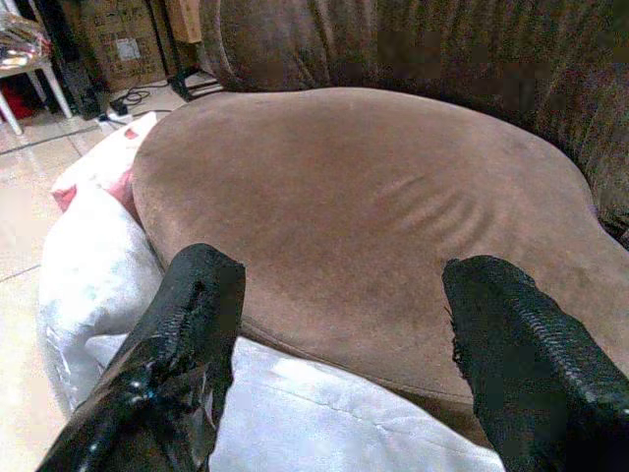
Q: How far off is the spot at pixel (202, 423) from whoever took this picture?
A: 0.069 m
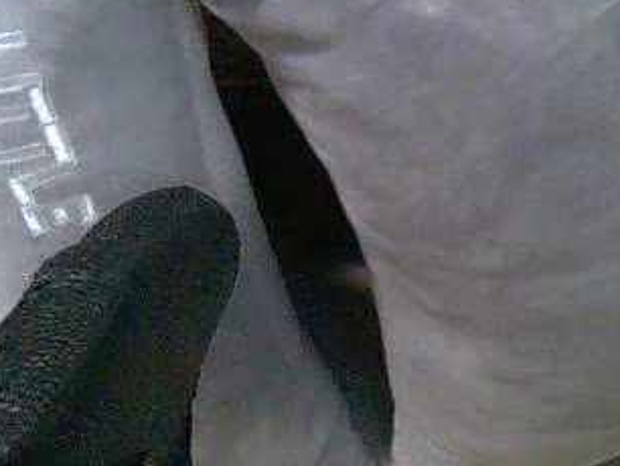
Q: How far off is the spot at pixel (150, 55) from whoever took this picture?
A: 0.268 m
